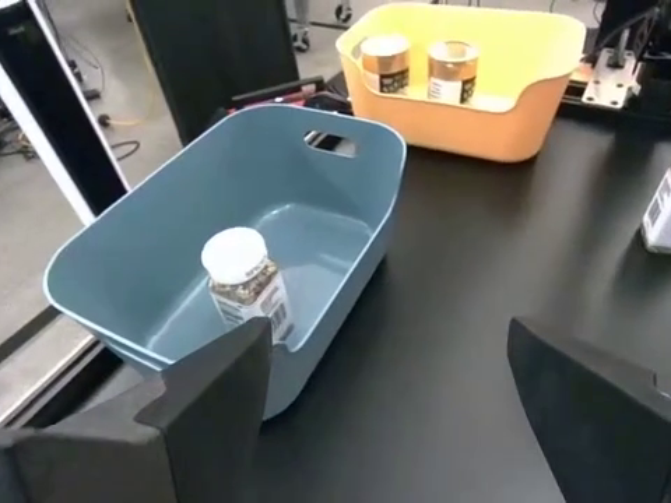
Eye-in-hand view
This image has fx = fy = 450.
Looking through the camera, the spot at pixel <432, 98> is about 54.9 cm away.
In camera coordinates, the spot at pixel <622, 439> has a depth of 6.6 cm.
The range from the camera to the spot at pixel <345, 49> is 55.6 cm.
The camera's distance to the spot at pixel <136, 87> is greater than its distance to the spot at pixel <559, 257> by 251.2 cm.
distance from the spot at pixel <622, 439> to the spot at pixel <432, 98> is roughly 53.3 cm
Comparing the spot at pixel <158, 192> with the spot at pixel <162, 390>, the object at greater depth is the spot at pixel <158, 192>.
